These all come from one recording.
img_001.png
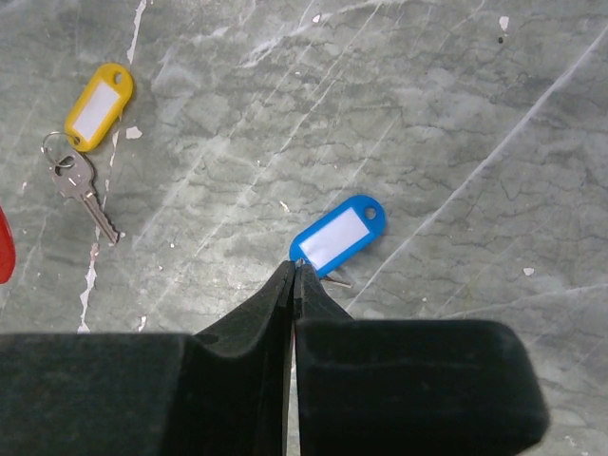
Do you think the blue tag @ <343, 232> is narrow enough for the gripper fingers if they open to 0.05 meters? yep
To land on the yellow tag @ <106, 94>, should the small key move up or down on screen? up
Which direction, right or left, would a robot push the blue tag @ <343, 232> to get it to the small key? left
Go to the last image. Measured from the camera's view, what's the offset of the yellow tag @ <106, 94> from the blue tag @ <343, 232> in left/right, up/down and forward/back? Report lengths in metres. left: 0.116 meters, up: 0.068 meters and forward: 0.012 meters
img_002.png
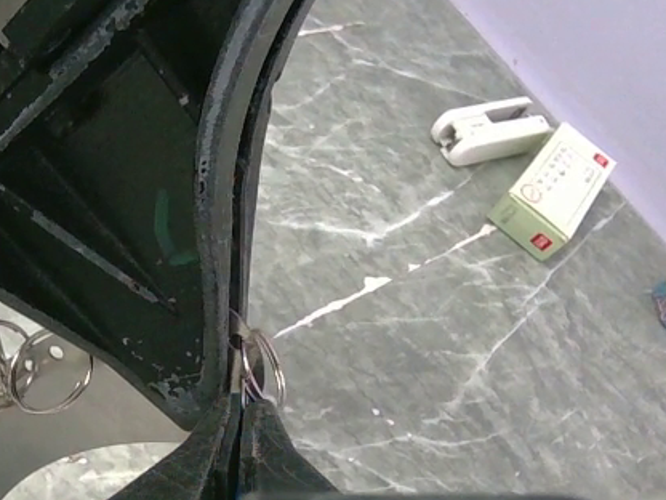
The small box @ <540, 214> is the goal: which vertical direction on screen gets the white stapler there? down
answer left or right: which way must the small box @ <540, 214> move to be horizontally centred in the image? left
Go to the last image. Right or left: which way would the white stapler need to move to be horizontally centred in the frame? left
